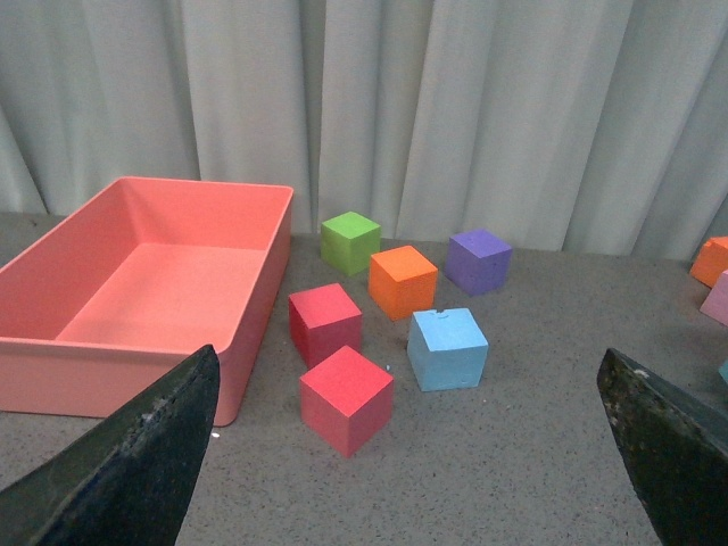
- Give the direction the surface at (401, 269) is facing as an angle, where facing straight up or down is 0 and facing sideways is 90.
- 2°
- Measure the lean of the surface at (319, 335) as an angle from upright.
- 1°
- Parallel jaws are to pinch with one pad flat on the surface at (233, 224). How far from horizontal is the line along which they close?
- 1°
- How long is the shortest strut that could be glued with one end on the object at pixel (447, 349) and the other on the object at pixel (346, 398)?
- 5 centimeters
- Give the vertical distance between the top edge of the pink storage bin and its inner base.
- 10 centimeters
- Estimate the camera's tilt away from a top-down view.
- 57°
